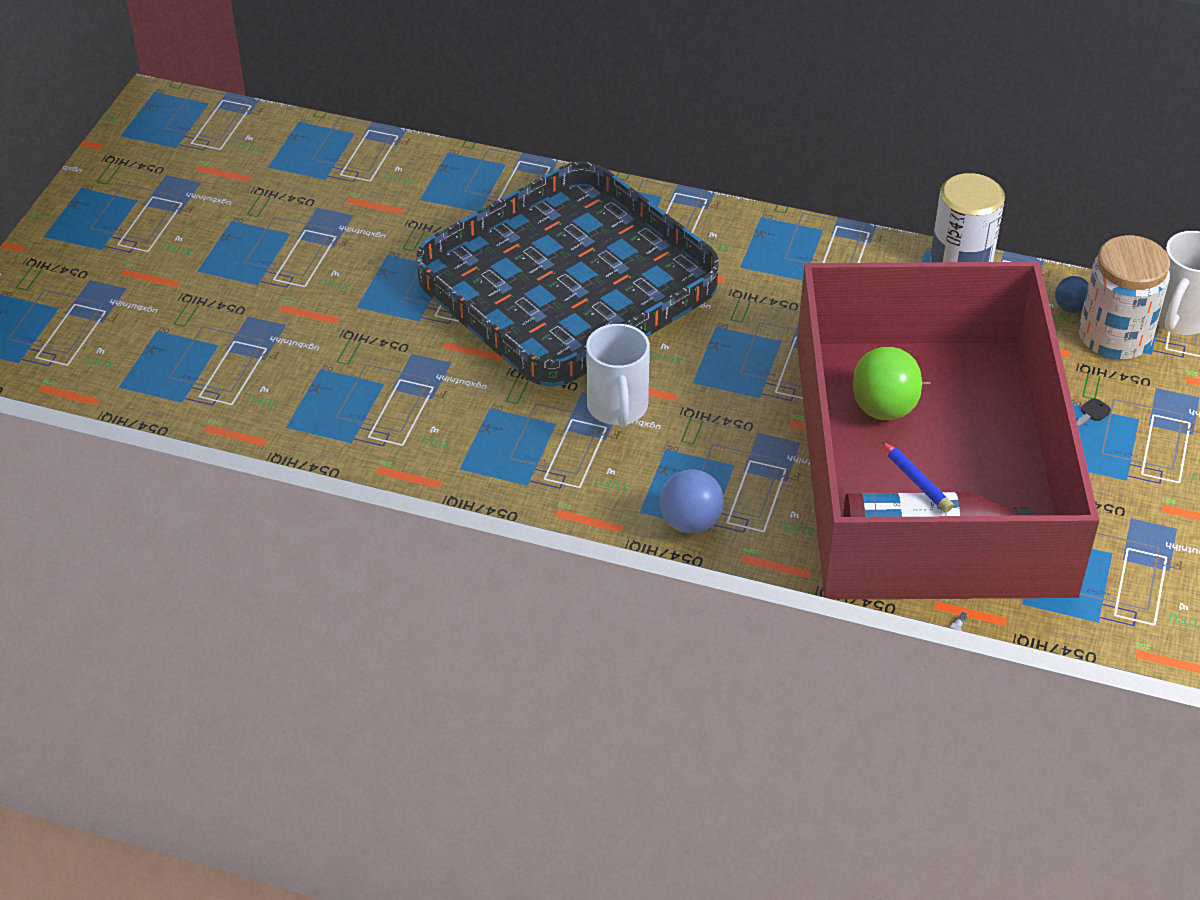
<question>What's the 3D distance the key at (1093, 411) to the mug at (617, 374), in feet? Roughly is fine. Reply in plain English.</question>
<answer>Straight line: 2 ft.</answer>
<question>How far away does the jar at (1124, 297) sit from the point where this was shot, in feet? Roughly is fine. Reply in plain English.</question>
<answer>I'd say 7 ft.</answer>
<question>please estimate depth for the surface at (671, 862)
Measure in feet. Roughly is fine. Reply in plain English.</question>
<answer>I'd estimate 8 ft.</answer>
<question>What's the depth of the mug at (617, 374) in this frame, in feet? Roughly is fine. Reply in plain English.</question>
<answer>Roughly 7 ft from the viewpoint.</answer>
<question>Guess how far the key at (1093, 411) is from the lens. Measure in feet. Roughly is fine. Reply in plain English.</question>
<answer>It's about 8 ft away.</answer>
